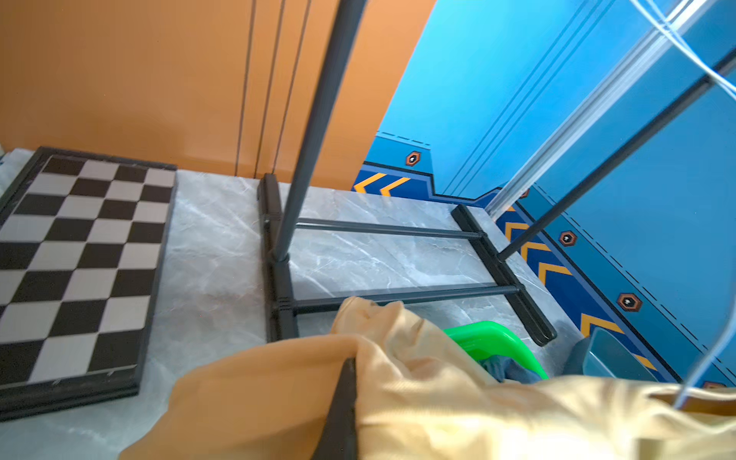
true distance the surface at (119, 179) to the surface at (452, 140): 68 centimetres
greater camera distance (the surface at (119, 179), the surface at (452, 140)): The surface at (452, 140)
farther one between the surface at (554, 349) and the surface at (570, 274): The surface at (570, 274)
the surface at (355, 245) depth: 54 centimetres
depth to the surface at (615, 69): 67 centimetres
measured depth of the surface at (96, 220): 32 centimetres
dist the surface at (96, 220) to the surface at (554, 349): 86 centimetres
